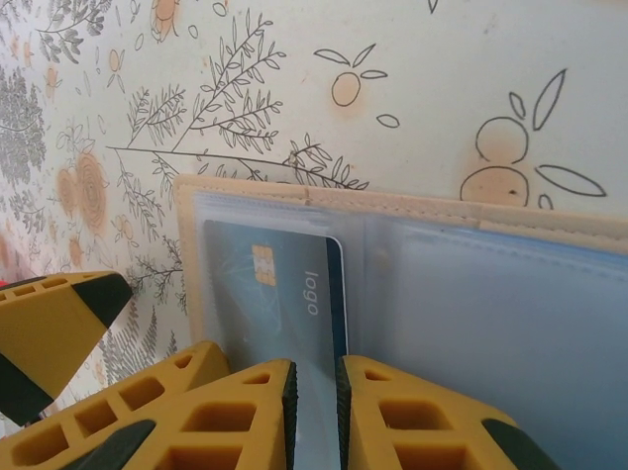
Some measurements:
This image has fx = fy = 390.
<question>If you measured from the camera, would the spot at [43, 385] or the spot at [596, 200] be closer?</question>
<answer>The spot at [596, 200].</answer>
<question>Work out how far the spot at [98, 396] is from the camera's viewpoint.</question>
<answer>10.2 centimetres.</answer>
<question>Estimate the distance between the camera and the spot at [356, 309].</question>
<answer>10.0 centimetres.</answer>
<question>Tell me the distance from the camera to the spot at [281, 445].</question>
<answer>6.6 centimetres.</answer>
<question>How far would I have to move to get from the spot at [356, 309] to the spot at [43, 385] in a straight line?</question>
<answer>16.6 centimetres.</answer>
